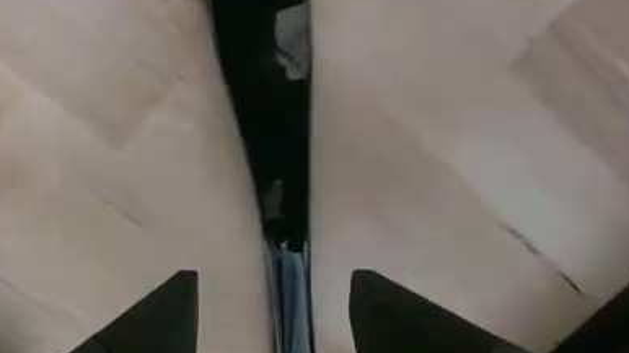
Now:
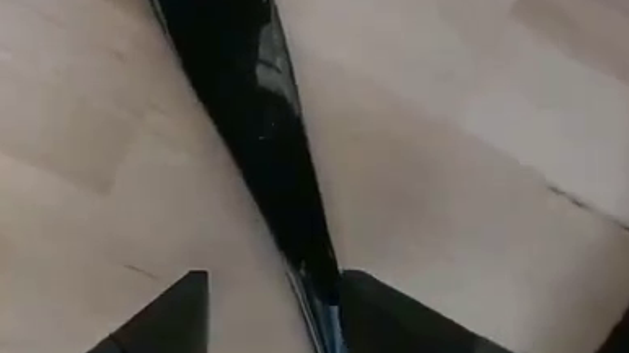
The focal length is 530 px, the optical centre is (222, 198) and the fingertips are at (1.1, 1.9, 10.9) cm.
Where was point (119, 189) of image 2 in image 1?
[134, 146]
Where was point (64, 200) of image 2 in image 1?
[82, 145]
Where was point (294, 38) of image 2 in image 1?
[319, 39]
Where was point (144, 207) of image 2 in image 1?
[151, 166]
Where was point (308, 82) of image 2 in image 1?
[322, 84]
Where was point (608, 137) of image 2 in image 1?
[569, 196]
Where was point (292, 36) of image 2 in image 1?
[318, 37]
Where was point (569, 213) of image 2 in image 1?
[519, 256]
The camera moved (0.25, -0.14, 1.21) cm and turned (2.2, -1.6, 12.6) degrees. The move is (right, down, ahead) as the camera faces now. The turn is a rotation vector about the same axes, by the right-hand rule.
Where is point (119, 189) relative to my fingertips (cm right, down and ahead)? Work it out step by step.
Same point in image 1: (134, 146)
Lens distortion: small
With the camera's turn undone = (134, 146) rotated by (-2.2, 1.6, -12.6) degrees = (142, 185)
Parallax in x = 142 - 119 = 23 px
Pixels from centre = 142 - 222 = -80 px
Depth = (focal length * move right - pixels from centre * move ahead) / parallax = (530 * 0.25 - (-80) * 1.21) / 23 = (132.5 - (-96.8)) / 23 = 229.3 / 23 = 10.0 cm
Right of the camera = (x - centre x) * depth / focal length = (119 - 222) * 10.0 / 530 = -1.9 cm
Down from the camera = (y - centre y) * depth / focal length = (189 - 198) * 10.0 / 530 = -0.2 cm
Offset = (right, down, depth) - fingertips = (-1.9, -0.2, 10.0) - (1.1, 1.9, 10.9) = (-3.0, -2.1, -0.9) cm
Is that point where the fingertips would close? no
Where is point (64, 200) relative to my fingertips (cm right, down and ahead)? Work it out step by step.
Same point in image 1: (82, 145)
Lens distortion: small
With the camera's turn undone = (82, 145) rotated by (-2.2, 1.6, -12.6) degrees = (92, 196)
Parallax in x = 92 - 64 = 28 px
Pixels from centre = 92 - 222 = -130 px
Depth = (focal length * move right - pixels from centre * move ahead) / parallax = (530 * 0.25 - (-130) * 1.21) / 28 = (132.5 - (-157.3)) / 28 = 289.8 / 28 = 10.3 cm
Right of the camera = (x - centre x) * depth / focal length = (64 - 222) * 10.3 / 530 = -3.1 cm
Down from the camera = (y - centre y) * depth / focal length = (200 - 198) * 10.3 / 530 = 0.0 cm
Offset = (right, down, depth) - fingertips = (-3.1, 0.0, 10.3) - (1.1, 1.9, 10.9) = (-4.2, -1.9, -0.6) cm
Is that point where the fingertips would close? no
